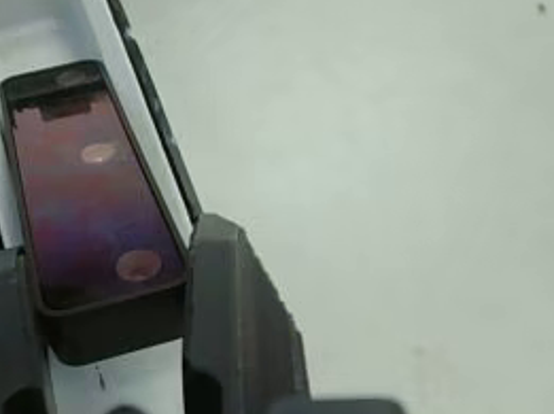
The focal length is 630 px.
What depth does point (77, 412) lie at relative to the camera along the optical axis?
0.446 ft

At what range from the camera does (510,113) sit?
19.3 centimetres

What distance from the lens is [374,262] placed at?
166 mm

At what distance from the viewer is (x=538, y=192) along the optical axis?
0.183 meters

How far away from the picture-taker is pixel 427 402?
152 mm

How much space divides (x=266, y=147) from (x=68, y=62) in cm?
5.8

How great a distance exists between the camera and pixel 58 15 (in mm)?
169

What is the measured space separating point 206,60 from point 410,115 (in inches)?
2.31

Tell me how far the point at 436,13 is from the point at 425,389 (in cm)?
11.2

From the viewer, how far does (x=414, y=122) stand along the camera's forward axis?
0.188 meters

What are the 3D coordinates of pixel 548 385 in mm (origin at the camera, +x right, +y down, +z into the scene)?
(62, 42, 159)

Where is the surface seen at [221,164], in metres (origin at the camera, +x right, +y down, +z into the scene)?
(-0.015, -0.011, 0.172)

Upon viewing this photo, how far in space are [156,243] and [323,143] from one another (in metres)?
0.072

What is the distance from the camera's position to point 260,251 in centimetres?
16.3

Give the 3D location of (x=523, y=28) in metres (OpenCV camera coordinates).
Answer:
(0.069, -0.051, 0.208)

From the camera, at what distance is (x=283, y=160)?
0.176m

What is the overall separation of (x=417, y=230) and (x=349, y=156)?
0.027 m
